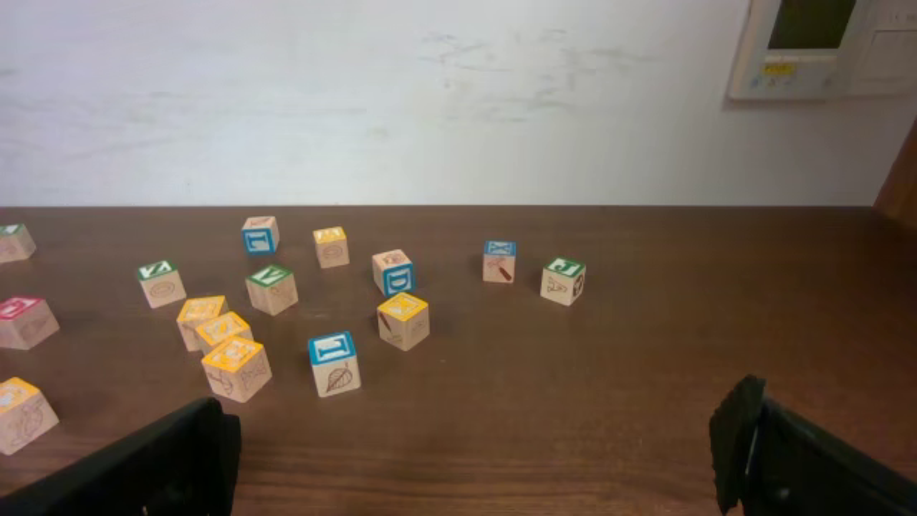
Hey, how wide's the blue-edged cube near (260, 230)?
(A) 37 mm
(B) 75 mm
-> A
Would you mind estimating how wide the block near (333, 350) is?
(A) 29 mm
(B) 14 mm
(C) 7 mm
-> A
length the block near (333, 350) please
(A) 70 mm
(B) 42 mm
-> B
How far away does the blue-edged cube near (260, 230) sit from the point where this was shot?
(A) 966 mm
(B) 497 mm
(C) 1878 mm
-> B
